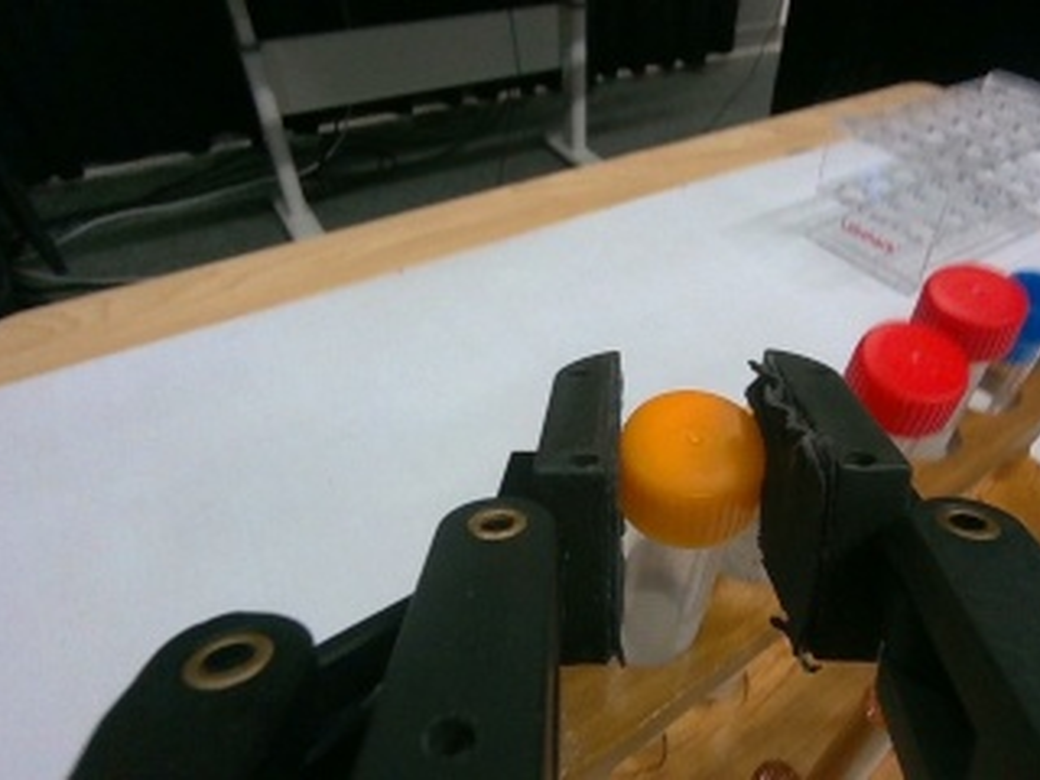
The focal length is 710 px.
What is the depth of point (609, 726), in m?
0.123
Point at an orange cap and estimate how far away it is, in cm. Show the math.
Pixel: (687, 440)
Opposite edges: (692, 391), (692, 547)
Span in pixels = 547 - 391 = 156 px
True span: about 2.1 cm
Distance = focal length * true span / span in pixels = 710 * 2.1 / 156 = 9.6 cm
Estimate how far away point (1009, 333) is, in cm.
14.3
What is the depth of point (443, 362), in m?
0.330
